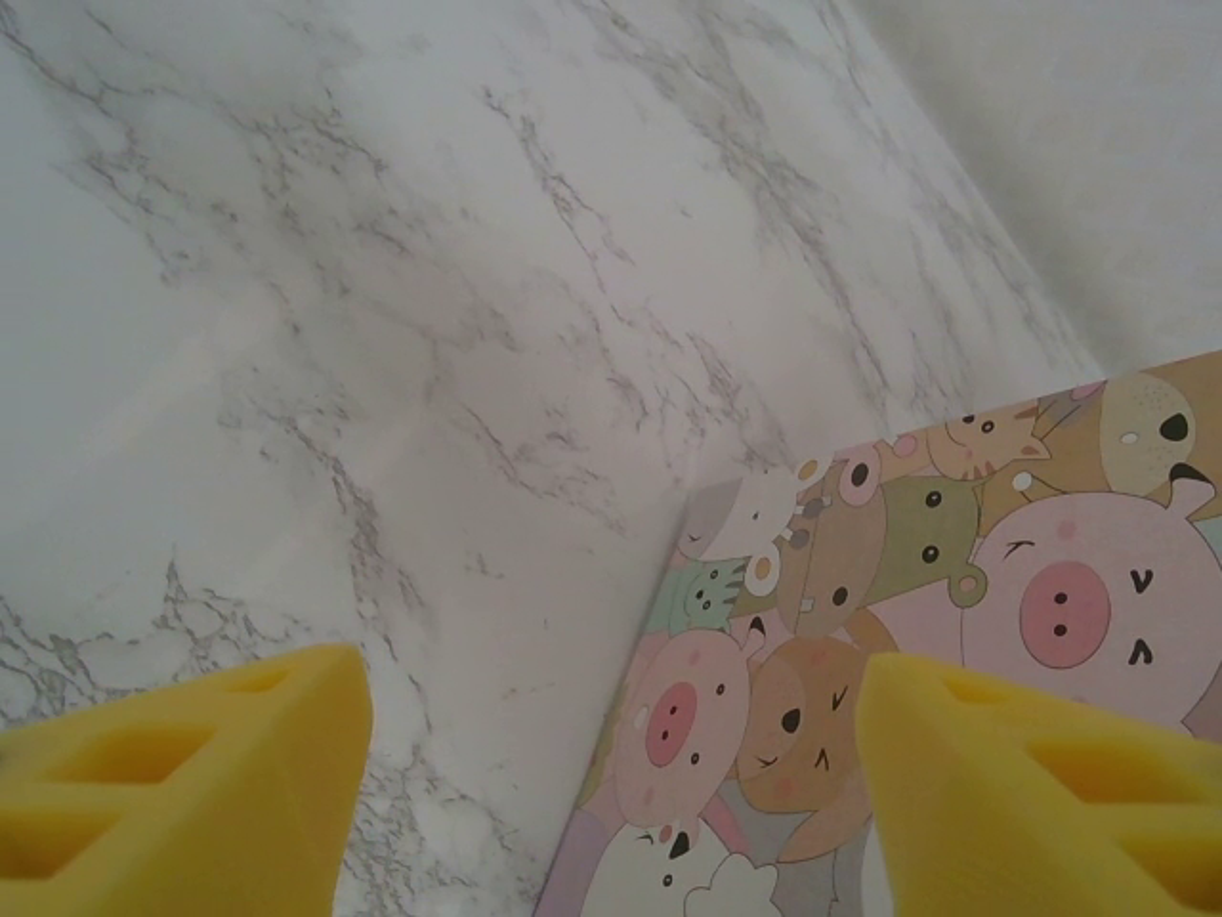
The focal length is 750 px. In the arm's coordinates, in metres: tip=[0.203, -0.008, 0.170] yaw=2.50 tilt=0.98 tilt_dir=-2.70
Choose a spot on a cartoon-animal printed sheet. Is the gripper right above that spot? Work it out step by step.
Cartoon-animal printed sheet: at (1033, 543)
Going straight down, the gripper lands at: (306, 688)
Gap right in the picture ≈ 0.134 m
Gap up in the picture ≈ 0.036 m
Picture right, in the arm's axes = (cos(yaw), sin(yaw)) = (cos(2.50), sin(2.50)) = (-0.801, 0.598)
Picture up, in the arm's axes = (-sin(yaw), cos(yaw)) = (-0.598, -0.801)
Move = gap right × picture right + gap up × picture up = 0.134 × (-0.801, 0.598) + 0.036 × (-0.598, -0.801) = (-0.129, 0.051) m
Target = tip + move = (0.203, -0.008) + (-0.129, 0.051) = (0.074, 0.043) m
Distance to move = √((-0.129)² + 0.051²) = 0.139 m
Lined up (within 0.02 m)? 0.139 ≥ 0.02, so no
